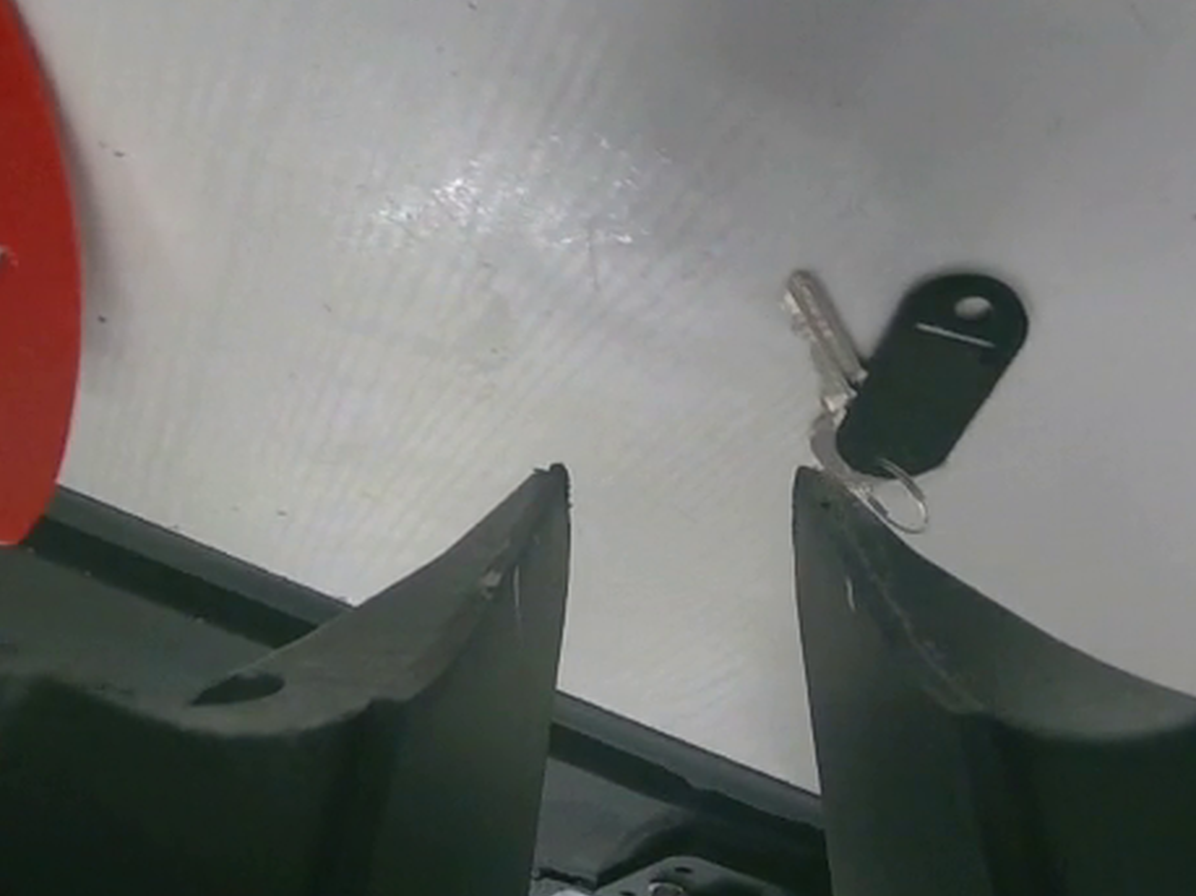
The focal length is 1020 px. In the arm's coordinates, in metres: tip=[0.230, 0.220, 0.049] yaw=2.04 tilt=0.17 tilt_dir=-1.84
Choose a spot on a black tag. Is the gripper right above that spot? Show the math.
Black tag: pixel (954, 337)
Spot straight below the gripper: (711, 308)
Offset right in the image: about 0.042 m
Offset up in the image: about 0.000 m
Image right, in the arm's axes = (cos(yaw), sin(yaw)) = (cos(2.04), sin(2.04)) = (-0.452, 0.892)
Image up, in the arm's axes = (-sin(yaw), cos(yaw)) = (-0.892, -0.452)
Move = offset right * image right + offset up * image up = 0.042 * (-0.452, 0.892) + 0.000 * (-0.892, -0.452) = (-0.019, 0.037) m
Goal = tip + move = (0.230, 0.220) + (-0.019, 0.037) = (0.211, 0.257) m
Distance to move = sqrt((-0.019)^2 + 0.037^2) = 0.042 m
Lined up (within 0.02 m)? 0.042 >= 0.02, so no
